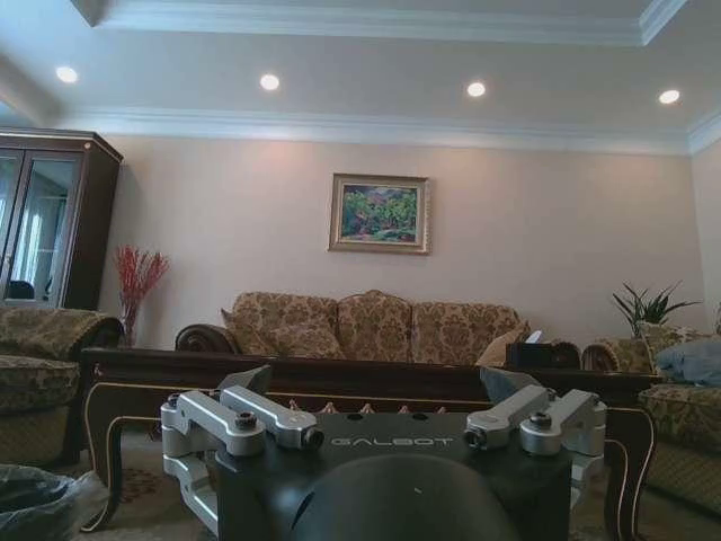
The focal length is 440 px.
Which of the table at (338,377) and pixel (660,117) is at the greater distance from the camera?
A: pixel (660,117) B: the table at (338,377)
A: pixel (660,117)
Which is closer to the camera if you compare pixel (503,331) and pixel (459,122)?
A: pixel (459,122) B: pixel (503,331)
B: pixel (503,331)
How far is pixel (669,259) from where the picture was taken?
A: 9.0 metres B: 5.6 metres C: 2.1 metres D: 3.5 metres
D: 3.5 metres
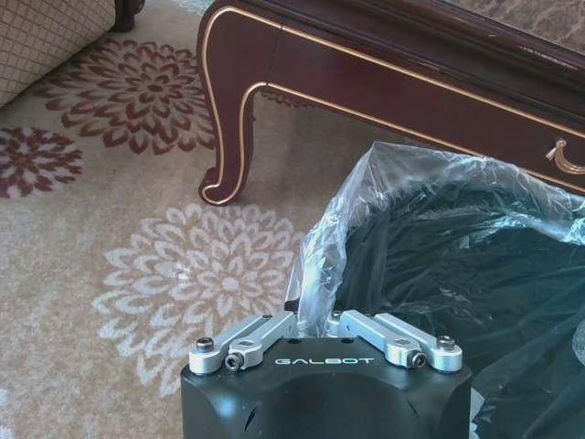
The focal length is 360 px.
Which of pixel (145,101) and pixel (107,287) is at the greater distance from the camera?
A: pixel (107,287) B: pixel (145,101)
B: pixel (145,101)
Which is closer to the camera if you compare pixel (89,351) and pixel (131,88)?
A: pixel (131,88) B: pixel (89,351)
B: pixel (89,351)
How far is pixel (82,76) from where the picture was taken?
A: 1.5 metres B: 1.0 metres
B: 1.0 metres
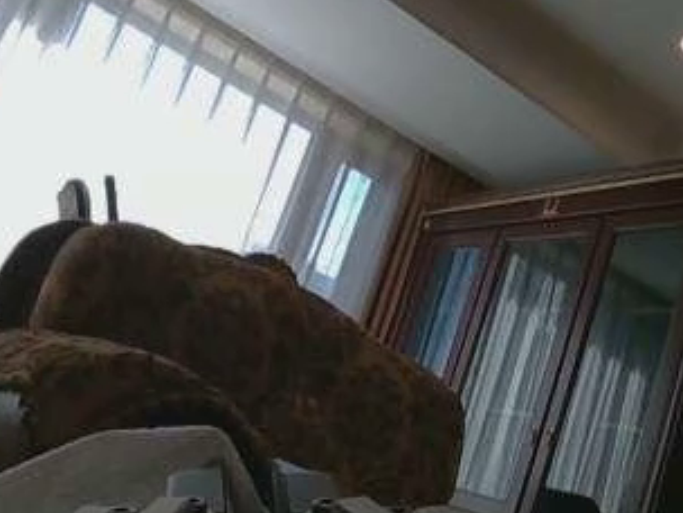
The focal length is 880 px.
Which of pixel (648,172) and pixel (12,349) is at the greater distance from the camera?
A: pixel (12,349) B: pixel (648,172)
B: pixel (648,172)
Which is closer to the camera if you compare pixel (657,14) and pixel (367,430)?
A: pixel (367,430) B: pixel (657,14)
A: pixel (367,430)
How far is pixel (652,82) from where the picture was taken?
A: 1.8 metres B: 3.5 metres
B: 3.5 metres
